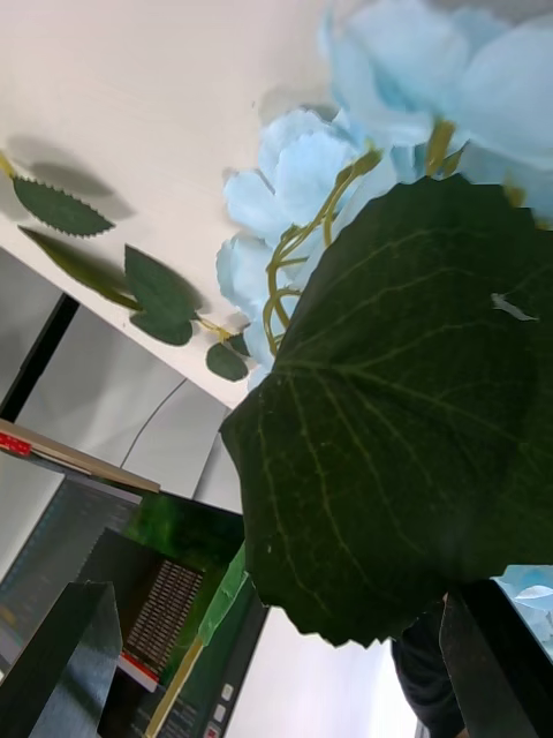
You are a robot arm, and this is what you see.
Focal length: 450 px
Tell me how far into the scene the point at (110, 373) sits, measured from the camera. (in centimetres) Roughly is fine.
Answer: 197 centimetres
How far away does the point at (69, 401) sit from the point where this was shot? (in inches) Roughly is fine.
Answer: 73 inches
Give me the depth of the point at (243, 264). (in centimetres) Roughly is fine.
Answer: 18 centimetres
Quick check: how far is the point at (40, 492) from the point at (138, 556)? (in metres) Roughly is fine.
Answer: 0.70 metres
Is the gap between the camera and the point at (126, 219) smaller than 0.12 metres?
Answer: no
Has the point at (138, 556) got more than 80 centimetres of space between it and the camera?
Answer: yes
